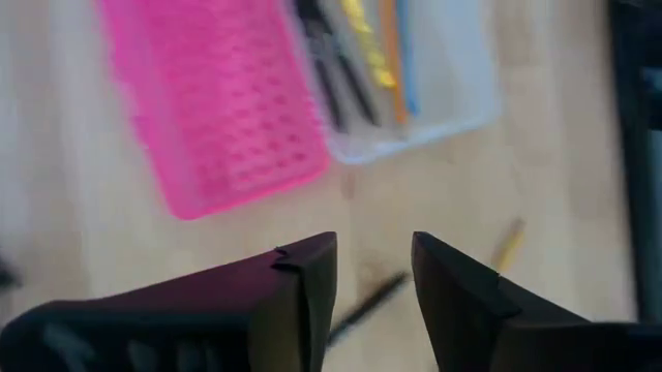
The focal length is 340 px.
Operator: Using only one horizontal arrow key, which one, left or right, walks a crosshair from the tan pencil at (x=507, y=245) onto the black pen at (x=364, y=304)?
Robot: Left.
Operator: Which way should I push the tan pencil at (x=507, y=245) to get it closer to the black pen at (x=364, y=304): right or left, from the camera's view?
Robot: Left.
